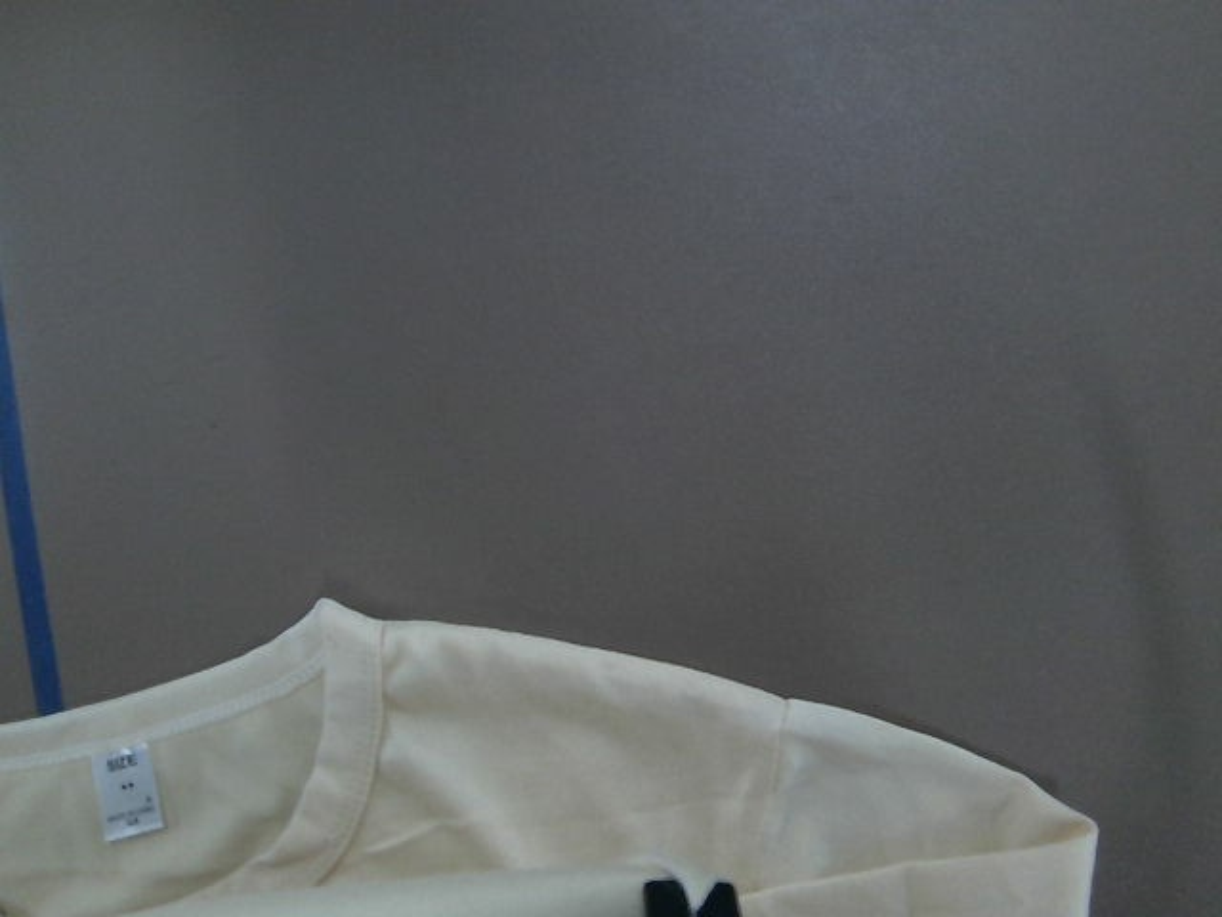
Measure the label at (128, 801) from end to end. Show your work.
Physical span ≈ 2.6 cm
Edges: (117, 752), (136, 836)
Apparent span = sqrt((136 - 117)^2 + (836 - 752)^2) = 86 px
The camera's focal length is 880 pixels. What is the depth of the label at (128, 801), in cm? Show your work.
Distance from the camera = focal length * physical span / apparent span = 880 * 2.6 / 86 = 26.6 cm
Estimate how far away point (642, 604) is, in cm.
24.6
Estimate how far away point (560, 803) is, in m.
0.242
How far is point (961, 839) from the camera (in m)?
0.225
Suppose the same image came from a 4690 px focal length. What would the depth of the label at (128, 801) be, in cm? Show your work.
Distance from the camera = focal length * physical span / apparent span = 4690 * 2.6 / 86 = 141.8 cm
